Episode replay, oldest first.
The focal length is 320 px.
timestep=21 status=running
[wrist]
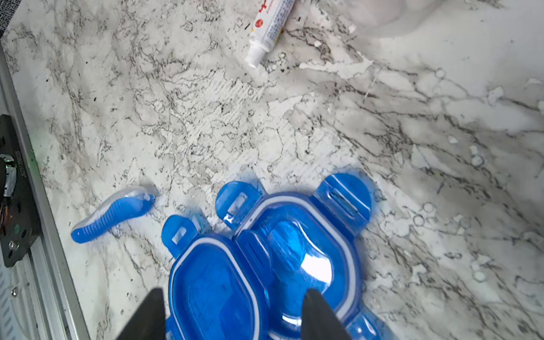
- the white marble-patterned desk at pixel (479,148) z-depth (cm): 17.8
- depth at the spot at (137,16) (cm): 31.4
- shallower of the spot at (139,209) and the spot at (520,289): spot at (520,289)
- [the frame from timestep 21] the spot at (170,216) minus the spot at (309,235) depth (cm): 4.4
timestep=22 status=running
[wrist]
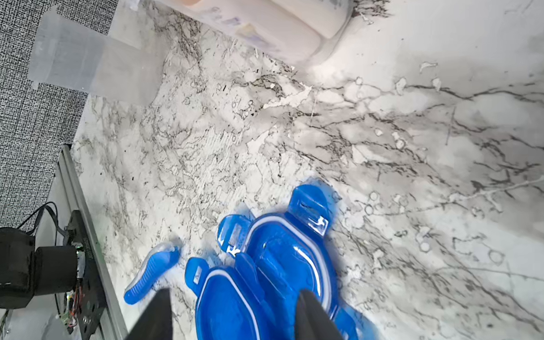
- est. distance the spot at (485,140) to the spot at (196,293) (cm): 24.1
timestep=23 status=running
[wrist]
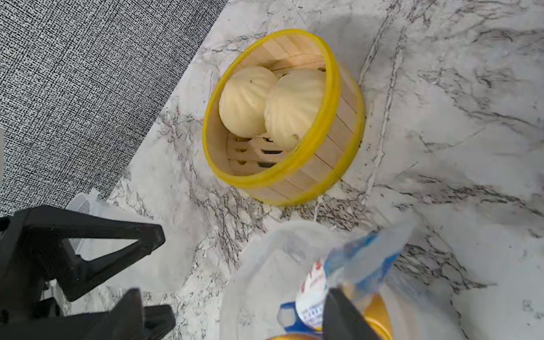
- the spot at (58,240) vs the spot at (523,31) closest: spot at (58,240)
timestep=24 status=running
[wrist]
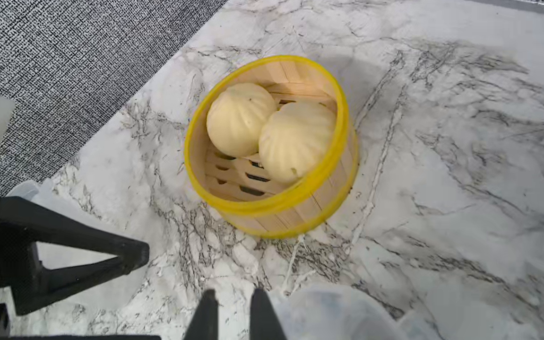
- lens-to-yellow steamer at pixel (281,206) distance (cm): 26.0
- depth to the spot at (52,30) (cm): 45.4
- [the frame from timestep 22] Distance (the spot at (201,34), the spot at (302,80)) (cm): 16.7
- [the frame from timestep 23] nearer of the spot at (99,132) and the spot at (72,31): spot at (72,31)
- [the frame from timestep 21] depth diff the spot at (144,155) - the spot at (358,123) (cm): 8.1
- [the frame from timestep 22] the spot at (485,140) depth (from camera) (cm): 16.9
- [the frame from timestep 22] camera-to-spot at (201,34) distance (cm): 34.7
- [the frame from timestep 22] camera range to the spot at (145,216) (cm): 38.2
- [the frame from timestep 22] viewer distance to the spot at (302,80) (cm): 24.6
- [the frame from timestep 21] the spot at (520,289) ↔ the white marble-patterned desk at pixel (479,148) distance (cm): 6.2
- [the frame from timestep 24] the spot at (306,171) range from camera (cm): 26.1
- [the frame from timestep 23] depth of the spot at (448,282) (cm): 24.0
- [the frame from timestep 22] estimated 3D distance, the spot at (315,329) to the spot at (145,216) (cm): 34.4
